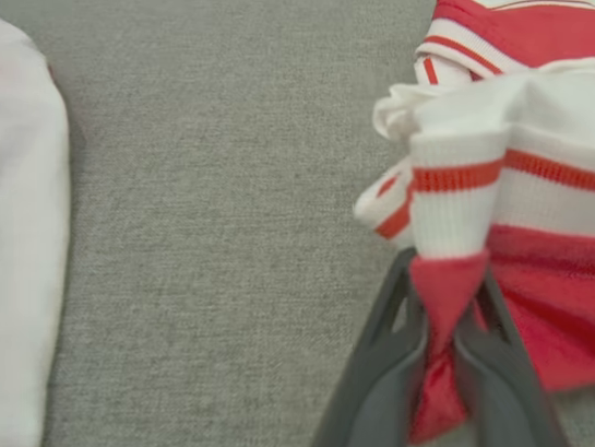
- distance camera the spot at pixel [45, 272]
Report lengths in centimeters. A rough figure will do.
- About 18 cm.
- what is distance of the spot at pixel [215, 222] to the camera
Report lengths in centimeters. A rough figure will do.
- About 19 cm.
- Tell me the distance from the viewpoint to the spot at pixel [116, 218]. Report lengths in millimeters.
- About 196 mm.
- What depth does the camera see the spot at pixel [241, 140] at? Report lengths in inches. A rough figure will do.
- About 9 in.
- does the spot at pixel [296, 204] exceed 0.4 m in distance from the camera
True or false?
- False.
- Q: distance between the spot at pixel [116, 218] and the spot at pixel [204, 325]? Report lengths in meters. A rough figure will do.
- About 0.06 m.
